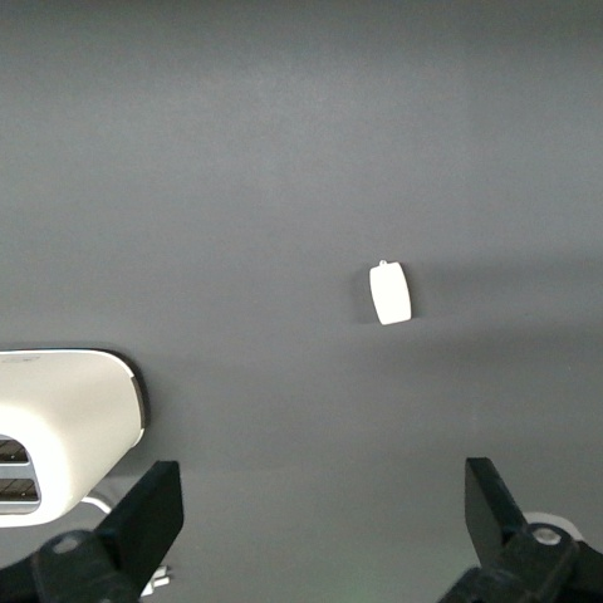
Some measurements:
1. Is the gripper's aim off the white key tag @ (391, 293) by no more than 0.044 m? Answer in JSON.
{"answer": false}
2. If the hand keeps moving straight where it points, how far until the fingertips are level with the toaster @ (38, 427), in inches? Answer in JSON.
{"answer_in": 10}
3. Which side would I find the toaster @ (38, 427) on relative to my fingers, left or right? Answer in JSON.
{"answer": "left"}
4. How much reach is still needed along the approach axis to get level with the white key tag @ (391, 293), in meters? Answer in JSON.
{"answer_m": 0.35}
